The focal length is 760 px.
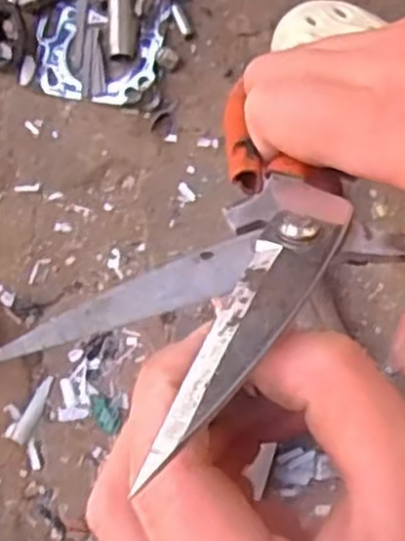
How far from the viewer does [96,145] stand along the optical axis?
0.779 meters

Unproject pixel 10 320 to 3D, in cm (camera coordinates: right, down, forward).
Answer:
(-18.9, 5.0, 77.4)

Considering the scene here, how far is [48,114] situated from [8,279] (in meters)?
0.172

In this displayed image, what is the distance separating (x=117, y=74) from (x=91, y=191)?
4.78 inches

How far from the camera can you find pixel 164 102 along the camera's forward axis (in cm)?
77.8

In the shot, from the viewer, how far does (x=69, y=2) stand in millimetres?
797

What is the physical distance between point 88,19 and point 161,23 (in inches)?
2.99

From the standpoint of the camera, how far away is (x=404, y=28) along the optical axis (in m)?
0.230

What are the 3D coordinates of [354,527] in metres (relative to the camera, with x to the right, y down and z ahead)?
(0.033, 0.056, 0.163)

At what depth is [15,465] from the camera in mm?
728

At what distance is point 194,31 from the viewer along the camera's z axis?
0.785 metres

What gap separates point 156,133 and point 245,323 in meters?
0.621

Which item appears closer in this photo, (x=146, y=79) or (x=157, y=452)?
(x=157, y=452)

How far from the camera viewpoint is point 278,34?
73.9 cm

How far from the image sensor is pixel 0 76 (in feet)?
2.608

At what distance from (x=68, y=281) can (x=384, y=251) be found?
0.586m

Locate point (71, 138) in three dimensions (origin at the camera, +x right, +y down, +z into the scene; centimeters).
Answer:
(-13.1, -13.4, 78.4)

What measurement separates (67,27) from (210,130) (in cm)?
18.3

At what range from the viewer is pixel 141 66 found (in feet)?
2.544
